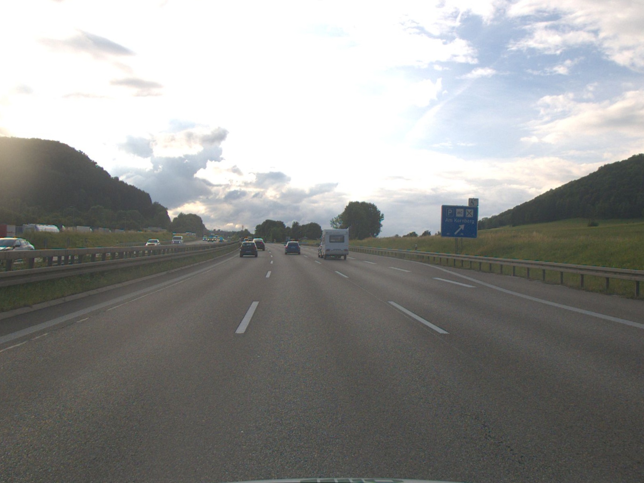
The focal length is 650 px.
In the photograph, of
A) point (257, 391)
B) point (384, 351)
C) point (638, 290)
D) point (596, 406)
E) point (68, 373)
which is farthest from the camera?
point (638, 290)

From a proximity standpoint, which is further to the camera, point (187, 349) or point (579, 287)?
point (579, 287)

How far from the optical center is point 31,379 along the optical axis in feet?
24.0

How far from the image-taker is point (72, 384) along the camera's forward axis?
7.04 m

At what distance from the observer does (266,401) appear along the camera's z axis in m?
6.37

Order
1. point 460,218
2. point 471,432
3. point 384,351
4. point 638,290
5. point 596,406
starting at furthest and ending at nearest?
point 460,218 > point 638,290 > point 384,351 > point 596,406 > point 471,432

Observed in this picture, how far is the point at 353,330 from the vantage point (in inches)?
446

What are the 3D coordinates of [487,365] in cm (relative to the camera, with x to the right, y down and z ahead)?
(207, 148, 815)

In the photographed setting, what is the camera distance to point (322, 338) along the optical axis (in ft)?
34.4

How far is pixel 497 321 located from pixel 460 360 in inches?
174

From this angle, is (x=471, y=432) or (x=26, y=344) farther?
(x=26, y=344)

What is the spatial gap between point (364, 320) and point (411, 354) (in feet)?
12.5

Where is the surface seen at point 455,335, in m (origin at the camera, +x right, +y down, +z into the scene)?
(2.20, 1.48, 10.77)

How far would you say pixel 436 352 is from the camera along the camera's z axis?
9194 millimetres

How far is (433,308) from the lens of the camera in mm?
15200

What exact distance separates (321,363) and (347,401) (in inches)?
81.0

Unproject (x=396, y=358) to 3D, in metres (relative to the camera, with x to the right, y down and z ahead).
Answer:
(0.99, 1.48, 8.69)

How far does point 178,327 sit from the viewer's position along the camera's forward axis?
1189 centimetres

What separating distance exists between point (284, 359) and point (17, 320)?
22.2 ft

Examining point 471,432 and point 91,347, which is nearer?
point 471,432

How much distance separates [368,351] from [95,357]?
378cm

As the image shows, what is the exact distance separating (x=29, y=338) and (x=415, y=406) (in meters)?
6.99

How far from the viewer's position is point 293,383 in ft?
23.3
